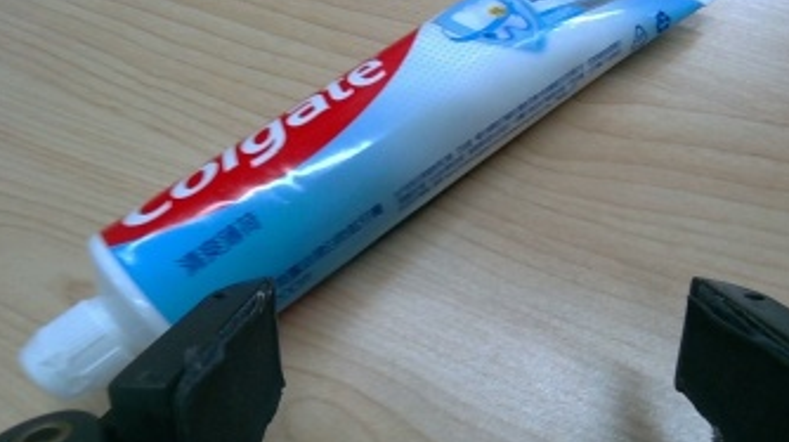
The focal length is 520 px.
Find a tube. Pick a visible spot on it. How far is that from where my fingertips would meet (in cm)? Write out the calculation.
Where the fingertips would meet: at (474, 306), depth ≈ 11.2 cm
Tube: at (372, 145), depth ≈ 12.0 cm
Ahead = object depth - fingertip depth = 12.0 - 11.2 = 0.8 cm
Right of the fingertips ≈ -2.3 cm
Down from the fingertips ≈ -3.7 cm
Distance = sqrt(ahead^2 + right^2 + down^2) = sqrt(0.8^2 + (-2.3)^2 + (-3.7)^2) = 4.4 cm
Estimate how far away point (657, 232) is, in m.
0.14
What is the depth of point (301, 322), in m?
0.14
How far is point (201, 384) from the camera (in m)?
0.06
